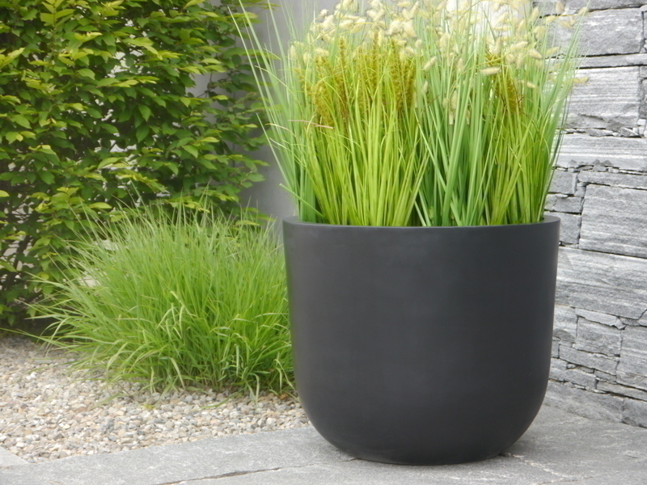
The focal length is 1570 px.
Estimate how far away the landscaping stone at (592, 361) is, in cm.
413.1
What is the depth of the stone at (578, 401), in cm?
417.1
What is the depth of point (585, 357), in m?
4.110
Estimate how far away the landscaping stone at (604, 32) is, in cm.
411.7
